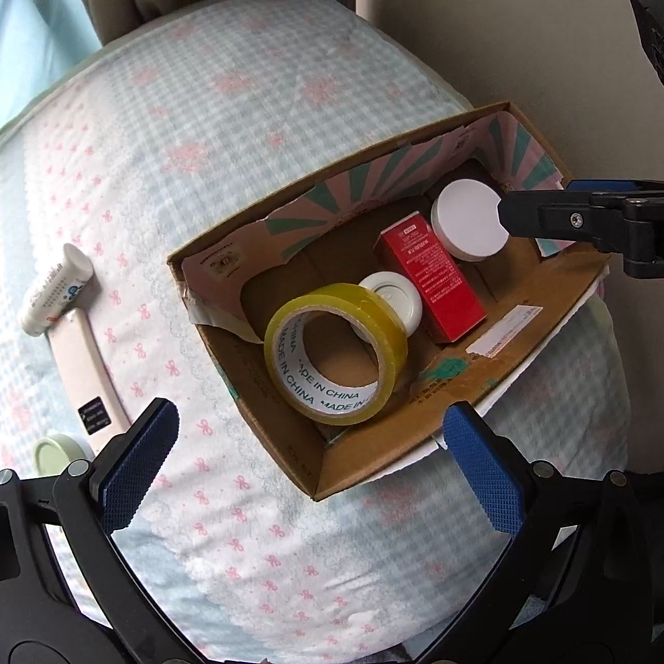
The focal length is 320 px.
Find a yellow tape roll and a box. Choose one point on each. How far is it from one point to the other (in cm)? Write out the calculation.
Yellow tape roll: pixel (322, 400), depth: about 22.8 cm
Box: pixel (407, 247), depth: about 23.5 cm
Offset in the image plane: about 13.4 cm
Depth offset = 23.5 - 22.8 = 0.7 cm
Total distance = sqrt(offset in the image plane^2 + depth offset^2) = sqrt(13.4^2 + 0.7^2) = 13.4 cm
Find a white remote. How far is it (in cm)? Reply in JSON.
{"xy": [89, 388], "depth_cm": 24.6}
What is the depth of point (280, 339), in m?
0.221
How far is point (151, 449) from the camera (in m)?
0.087
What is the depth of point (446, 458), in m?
0.247
